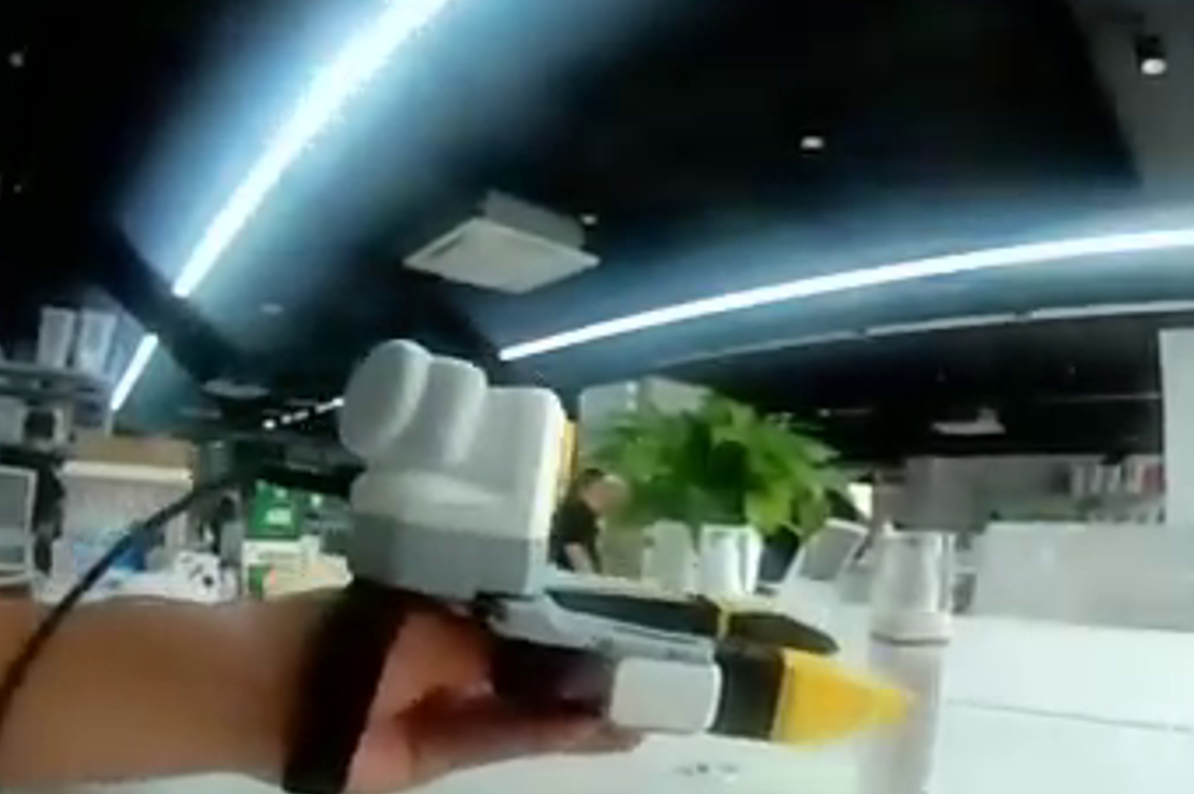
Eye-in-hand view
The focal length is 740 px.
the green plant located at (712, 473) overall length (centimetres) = 35.7
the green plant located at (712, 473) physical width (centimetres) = 17.7
